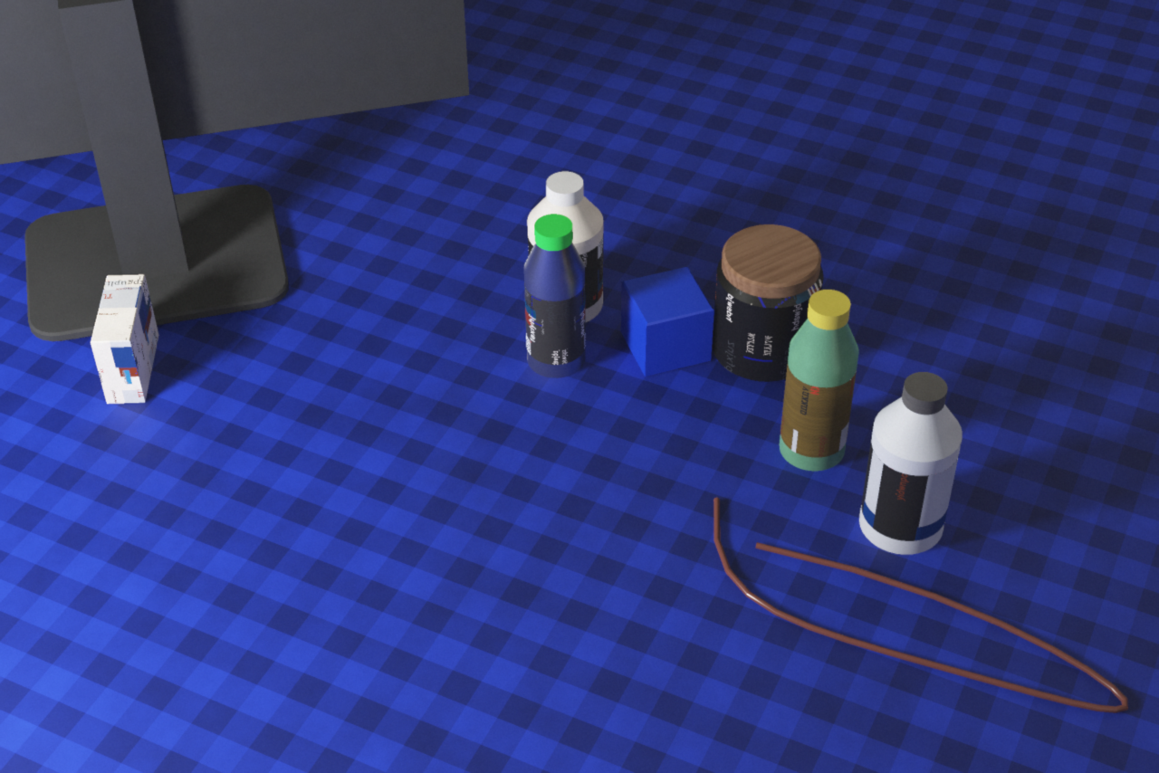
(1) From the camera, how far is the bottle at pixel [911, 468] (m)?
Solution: Maybe 1.23m.
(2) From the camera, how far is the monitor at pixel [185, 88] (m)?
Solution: Maybe 1.43m.
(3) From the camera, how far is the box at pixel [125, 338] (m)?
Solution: Maybe 1.37m.
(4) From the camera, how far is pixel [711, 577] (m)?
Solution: Maybe 1.28m.
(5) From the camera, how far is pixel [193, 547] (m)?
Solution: Maybe 1.30m.
